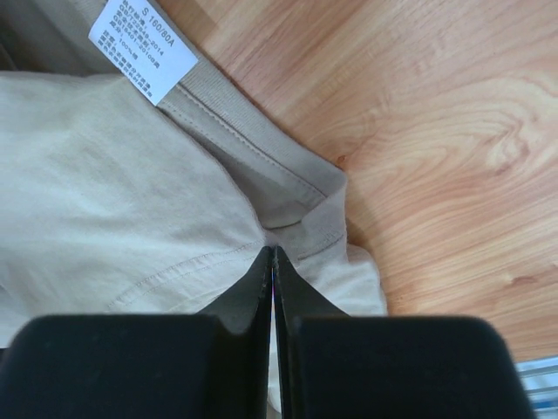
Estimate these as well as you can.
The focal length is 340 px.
Question: How far away from the viewer does the surface at [387, 40] sit?
1. 108 mm 2. 69 mm 3. 44 mm 4. 28 mm
Answer: 1

Question: Estimate depth: the surface at [24, 355].
1. 52 mm 2. 86 mm 3. 31 mm
Answer: 3

Question: Check: the surface at [40, 307] nearer than 500 mm to camera?
1. No 2. Yes
Answer: 2

Question: is the surface at [253, 39] more distant from the lens than the surface at [196, 335]
1. Yes 2. No
Answer: 1

Question: Depth of the surface at [255, 146] from the viewer?
1. 141 mm 2. 70 mm
Answer: 1

Question: Please report the distance between the lens and the surface at [367, 106].
1. 218 mm 2. 385 mm 3. 124 mm
Answer: 3

